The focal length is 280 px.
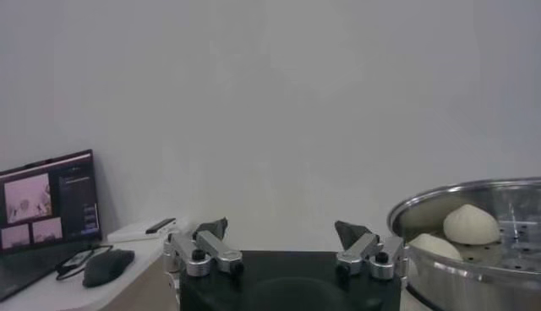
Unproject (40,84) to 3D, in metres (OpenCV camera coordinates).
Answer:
(-0.675, -0.209, 0.804)

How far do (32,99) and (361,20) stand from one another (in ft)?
3.087

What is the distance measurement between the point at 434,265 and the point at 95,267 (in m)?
0.521

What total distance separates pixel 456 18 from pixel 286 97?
398 millimetres

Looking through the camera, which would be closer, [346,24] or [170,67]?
[346,24]

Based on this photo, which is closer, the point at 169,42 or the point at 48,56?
the point at 169,42

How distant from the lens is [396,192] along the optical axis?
652 millimetres

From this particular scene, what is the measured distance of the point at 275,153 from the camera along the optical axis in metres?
0.697

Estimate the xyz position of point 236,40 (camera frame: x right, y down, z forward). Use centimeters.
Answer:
(-8.8, -28.9, 68.8)

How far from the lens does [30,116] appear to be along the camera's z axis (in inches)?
32.32

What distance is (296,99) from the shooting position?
67.3 centimetres

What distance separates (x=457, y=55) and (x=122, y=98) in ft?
2.728

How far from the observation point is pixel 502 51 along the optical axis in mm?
568

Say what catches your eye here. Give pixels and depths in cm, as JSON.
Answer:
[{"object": "screen", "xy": [46, 204], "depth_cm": 79.2}]

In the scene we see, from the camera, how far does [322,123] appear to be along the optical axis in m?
0.667

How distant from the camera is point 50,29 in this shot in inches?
30.74

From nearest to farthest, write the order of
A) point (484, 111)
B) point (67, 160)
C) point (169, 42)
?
point (484, 111) < point (169, 42) < point (67, 160)

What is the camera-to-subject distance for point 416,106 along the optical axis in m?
0.620
